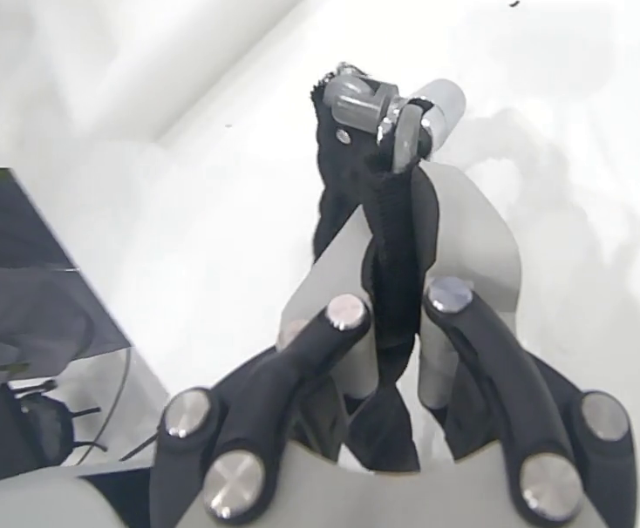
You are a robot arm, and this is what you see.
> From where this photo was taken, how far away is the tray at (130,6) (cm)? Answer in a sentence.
The tray at (130,6) sits about 27 centimeters away.
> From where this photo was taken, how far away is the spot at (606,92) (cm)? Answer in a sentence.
The spot at (606,92) sits about 14 centimeters away.
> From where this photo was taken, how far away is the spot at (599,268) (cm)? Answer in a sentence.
The spot at (599,268) sits about 16 centimeters away.
